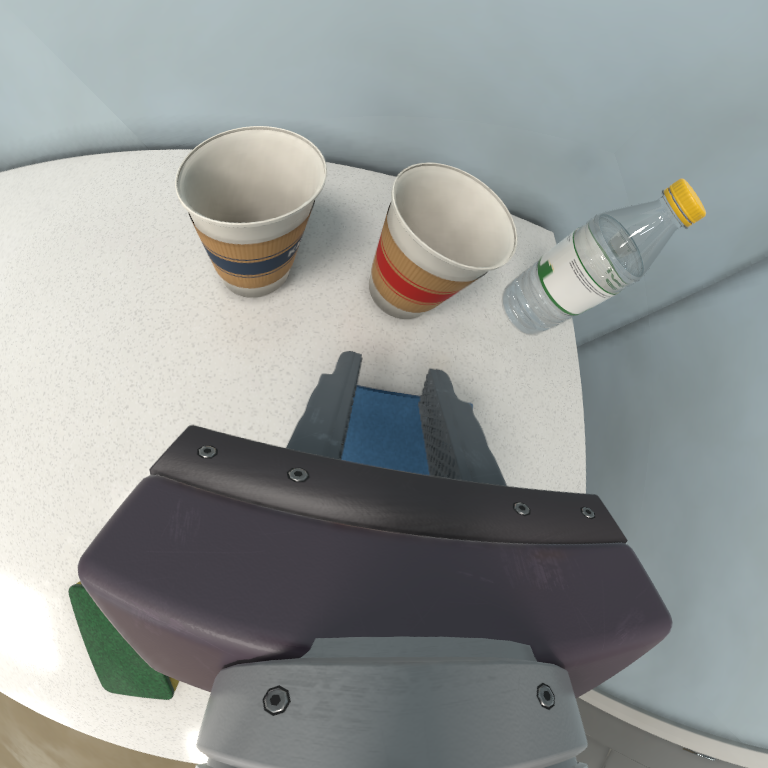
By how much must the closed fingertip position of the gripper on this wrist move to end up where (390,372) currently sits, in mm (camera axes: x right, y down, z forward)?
(1, -8, 91)

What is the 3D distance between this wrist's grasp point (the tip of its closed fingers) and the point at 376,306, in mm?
120

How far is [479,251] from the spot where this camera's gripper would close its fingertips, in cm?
13.2

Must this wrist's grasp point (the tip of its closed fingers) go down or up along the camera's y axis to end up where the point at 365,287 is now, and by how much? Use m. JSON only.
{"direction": "up", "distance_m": 0.082}

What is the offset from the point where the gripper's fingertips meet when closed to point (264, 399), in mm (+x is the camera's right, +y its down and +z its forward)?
(-92, 13, 56)

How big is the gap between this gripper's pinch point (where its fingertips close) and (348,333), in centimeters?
10.1

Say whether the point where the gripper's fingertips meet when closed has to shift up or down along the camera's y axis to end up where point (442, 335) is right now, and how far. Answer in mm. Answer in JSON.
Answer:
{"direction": "up", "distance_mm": 41}

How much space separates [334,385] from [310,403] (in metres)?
0.019

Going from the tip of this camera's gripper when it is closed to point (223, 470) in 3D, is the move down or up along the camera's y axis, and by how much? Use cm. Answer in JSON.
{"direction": "down", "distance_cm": 1.9}

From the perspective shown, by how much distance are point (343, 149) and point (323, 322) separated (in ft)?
0.671

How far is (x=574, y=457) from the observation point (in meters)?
0.317

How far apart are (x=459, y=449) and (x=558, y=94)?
334 mm

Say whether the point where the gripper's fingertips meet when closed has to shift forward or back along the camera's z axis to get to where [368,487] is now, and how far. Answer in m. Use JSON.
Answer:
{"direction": "back", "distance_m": 0.117}

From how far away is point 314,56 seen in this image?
0.191m

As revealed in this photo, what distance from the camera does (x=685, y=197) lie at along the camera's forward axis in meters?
0.137

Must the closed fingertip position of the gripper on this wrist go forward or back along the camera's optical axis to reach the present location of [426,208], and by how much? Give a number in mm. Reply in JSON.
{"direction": "forward", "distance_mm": 55}

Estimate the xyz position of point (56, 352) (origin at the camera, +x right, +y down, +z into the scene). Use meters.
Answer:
(-0.276, -0.027, 0.192)

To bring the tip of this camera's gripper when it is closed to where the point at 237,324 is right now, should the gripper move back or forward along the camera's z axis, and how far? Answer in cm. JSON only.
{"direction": "forward", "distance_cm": 6.2}

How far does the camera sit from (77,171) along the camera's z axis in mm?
221

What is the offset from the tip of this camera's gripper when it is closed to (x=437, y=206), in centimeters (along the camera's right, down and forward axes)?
(3.8, -13.6, 5.2)
